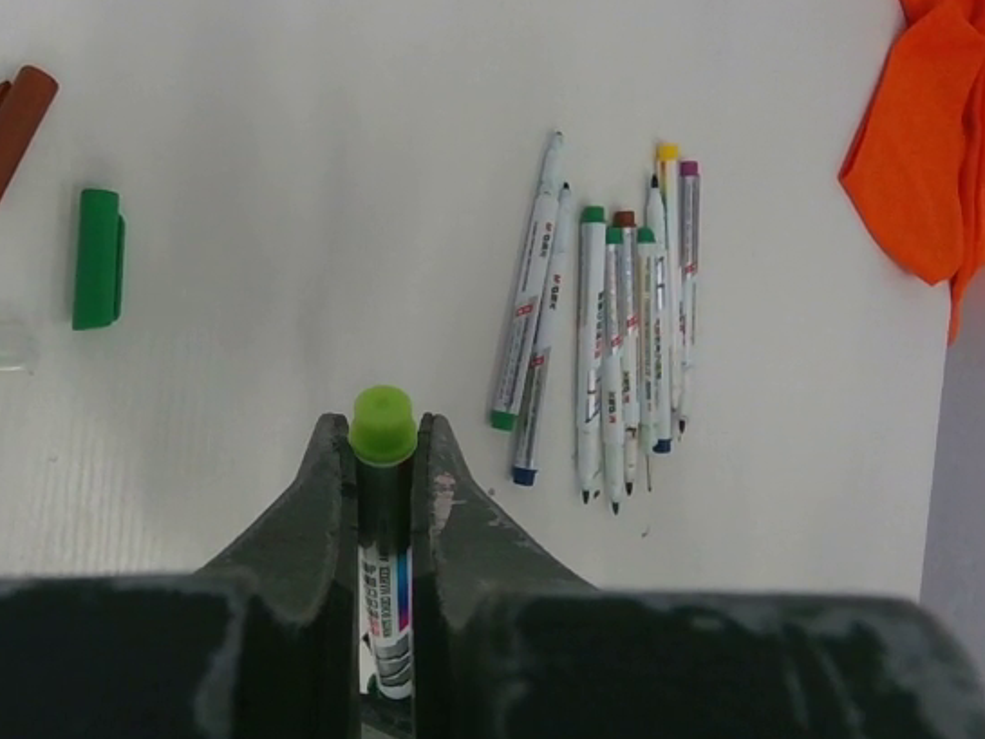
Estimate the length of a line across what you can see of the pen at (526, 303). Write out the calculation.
Physical size ≈ 12.8 cm
Edges: (501, 428), (562, 134)
Apparent size = √((562 − 501)² + (428 − 134)²) = 300 px
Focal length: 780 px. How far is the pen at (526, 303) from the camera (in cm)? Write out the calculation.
Depth = focal length × physical size ÷ apparent size = 780 × 12.8 ÷ 300 = 33.3 cm
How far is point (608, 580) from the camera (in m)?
0.377
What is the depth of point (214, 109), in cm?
25.6
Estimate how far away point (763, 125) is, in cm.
42.6
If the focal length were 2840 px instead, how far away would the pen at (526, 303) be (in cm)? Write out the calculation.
Depth = focal length × physical size ÷ apparent size = 2840 × 12.8 ÷ 300 = 121.2 cm
